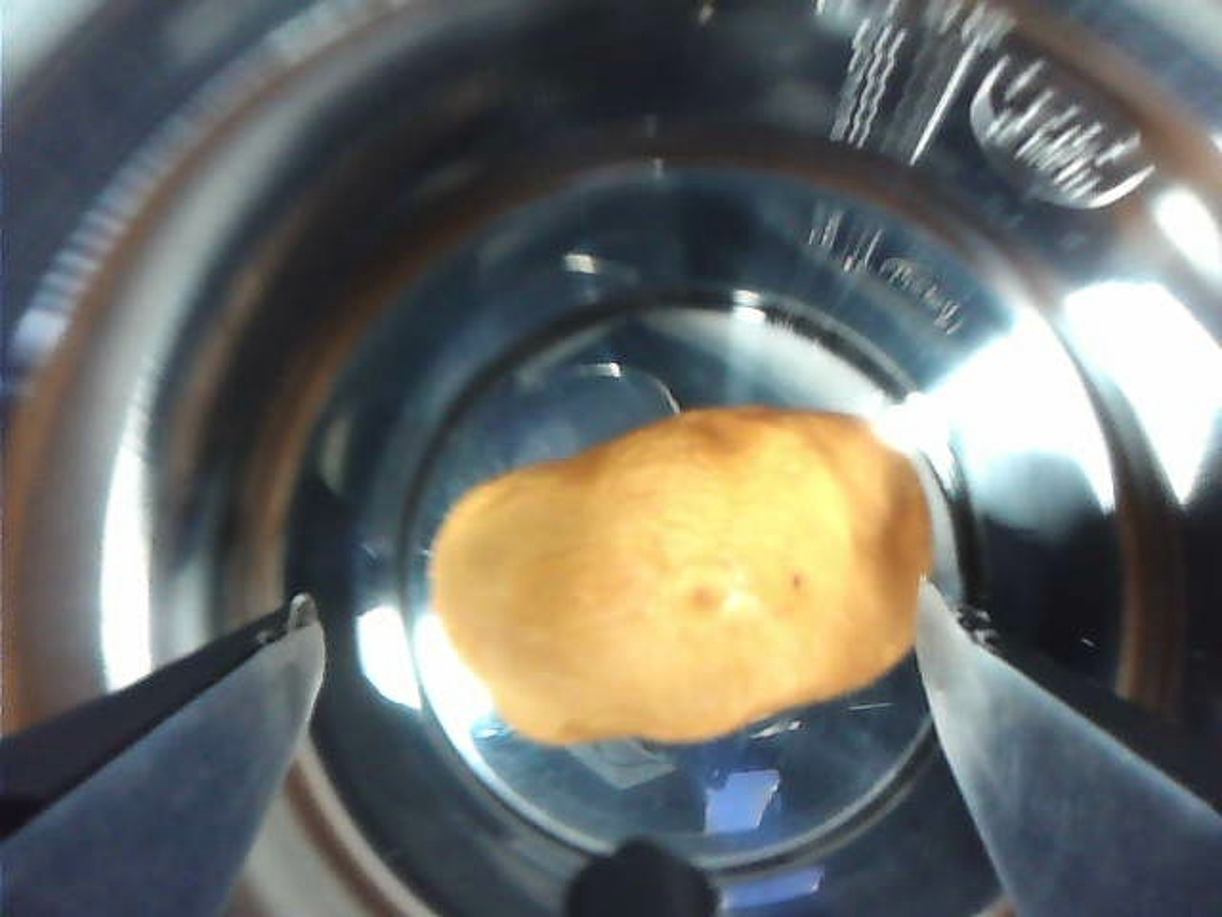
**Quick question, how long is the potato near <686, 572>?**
Approx. 9.1 cm

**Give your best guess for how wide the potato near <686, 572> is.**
Approx. 5.6 cm

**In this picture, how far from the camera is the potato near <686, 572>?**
Approx. 14.2 cm

